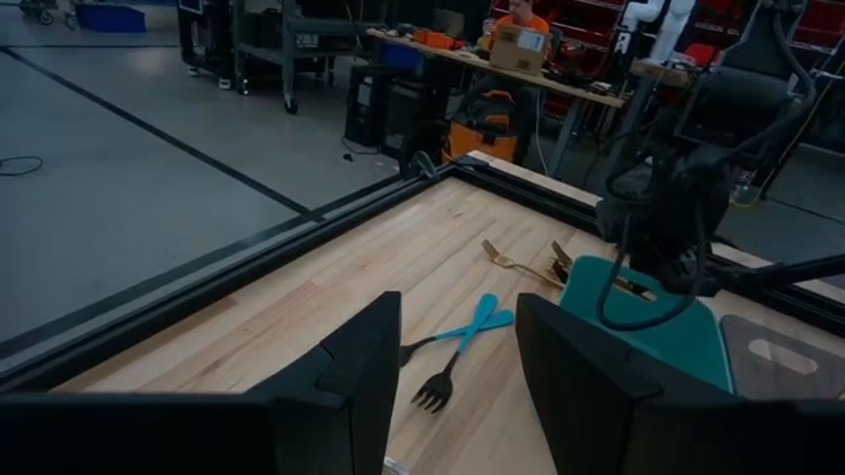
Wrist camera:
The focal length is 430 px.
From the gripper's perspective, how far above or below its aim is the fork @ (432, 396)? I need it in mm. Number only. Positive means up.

-201

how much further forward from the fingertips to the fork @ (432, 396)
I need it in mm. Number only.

210

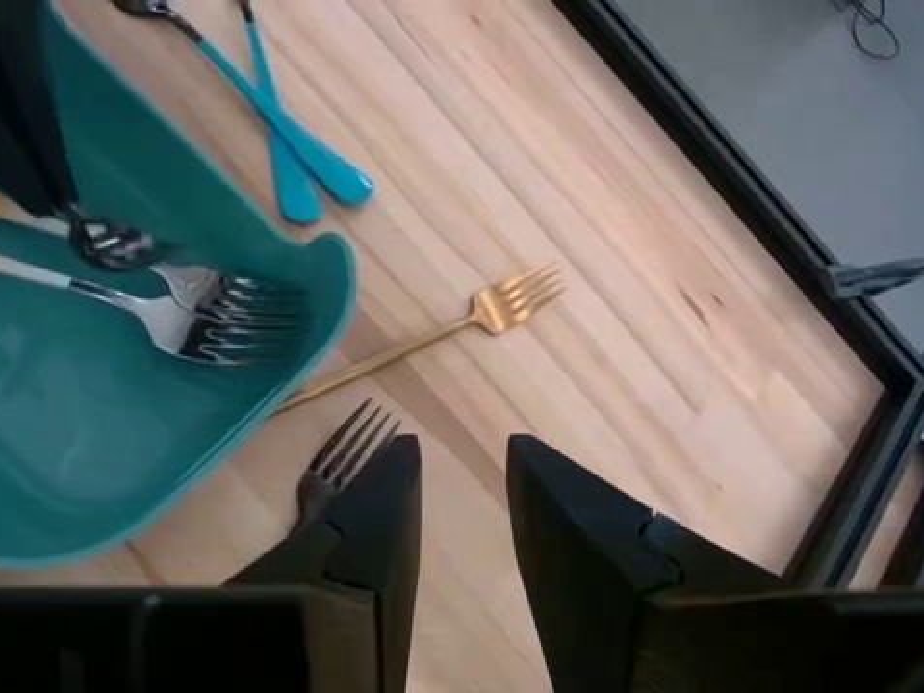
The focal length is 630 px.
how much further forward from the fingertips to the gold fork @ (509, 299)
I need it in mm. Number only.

220

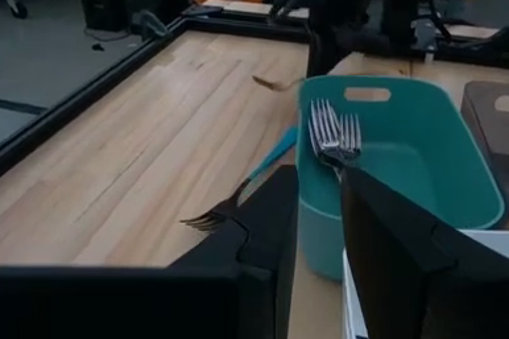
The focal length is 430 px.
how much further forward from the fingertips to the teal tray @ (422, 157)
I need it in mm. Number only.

312

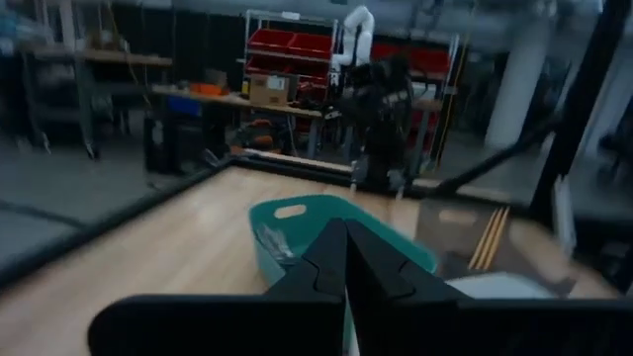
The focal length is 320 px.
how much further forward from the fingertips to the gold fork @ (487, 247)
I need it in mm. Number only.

279

